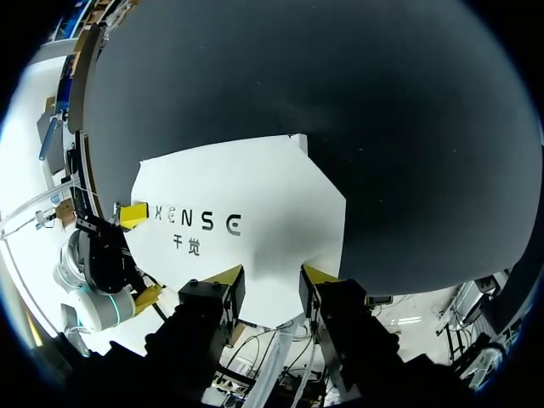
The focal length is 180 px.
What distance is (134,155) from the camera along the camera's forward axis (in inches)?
9.39

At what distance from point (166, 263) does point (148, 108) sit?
0.748 ft

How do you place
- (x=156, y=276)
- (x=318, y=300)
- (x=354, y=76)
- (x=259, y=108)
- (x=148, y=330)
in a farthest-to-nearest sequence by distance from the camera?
(x=148, y=330), (x=156, y=276), (x=259, y=108), (x=354, y=76), (x=318, y=300)

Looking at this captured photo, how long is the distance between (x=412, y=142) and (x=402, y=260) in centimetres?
11.7

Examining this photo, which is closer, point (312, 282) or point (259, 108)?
point (312, 282)

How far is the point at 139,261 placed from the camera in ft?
0.612

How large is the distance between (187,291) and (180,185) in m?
0.114

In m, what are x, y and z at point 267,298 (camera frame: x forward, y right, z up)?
(0.130, -0.006, -0.076)

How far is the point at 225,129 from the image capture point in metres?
0.167

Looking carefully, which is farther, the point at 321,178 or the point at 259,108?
the point at 259,108

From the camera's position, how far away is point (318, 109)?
132 mm

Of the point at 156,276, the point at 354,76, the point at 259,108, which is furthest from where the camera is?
the point at 156,276

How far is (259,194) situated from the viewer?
12.7 centimetres

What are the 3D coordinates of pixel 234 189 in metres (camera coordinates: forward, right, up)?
(0.134, -0.030, 0.012)

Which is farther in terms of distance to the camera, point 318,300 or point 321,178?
point 321,178

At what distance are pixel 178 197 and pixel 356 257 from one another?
184 millimetres

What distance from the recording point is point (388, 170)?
128 mm

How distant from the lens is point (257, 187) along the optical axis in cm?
12.8

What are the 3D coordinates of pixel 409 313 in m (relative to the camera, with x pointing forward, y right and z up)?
(0.953, 1.117, -0.900)

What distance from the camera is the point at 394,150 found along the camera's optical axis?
0.120 m

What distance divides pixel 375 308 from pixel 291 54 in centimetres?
151.3

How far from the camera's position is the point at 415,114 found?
0.334 ft

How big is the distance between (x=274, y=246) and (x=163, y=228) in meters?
0.124
